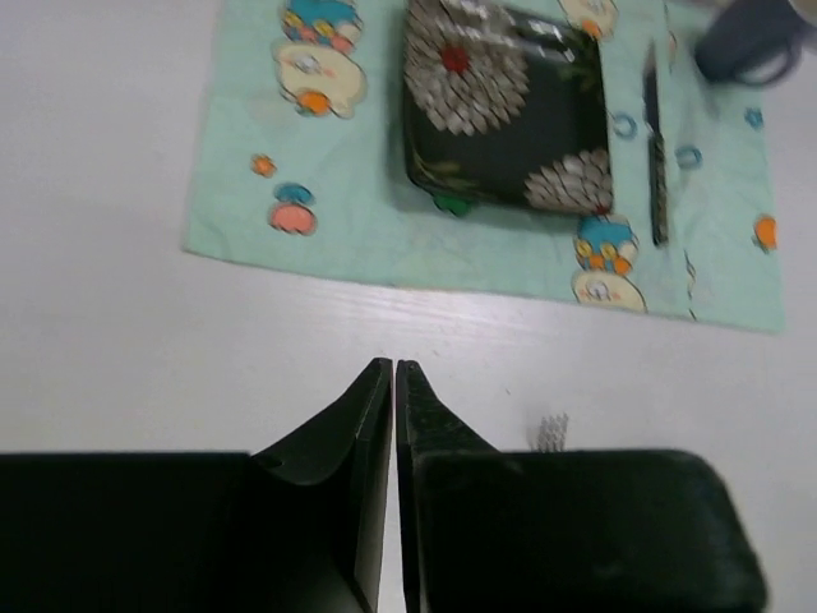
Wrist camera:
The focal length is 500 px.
**Question:** If a grasp were aimed at the exact centre of this view, on which side of the gripper would the knife near (659, 216) be, right or left?
**Answer:** Right

**Question:** To push the knife near (659, 216) off the farther of the photo's left and right edges, which side of it do I poke, right or left?
**Answer:** Right

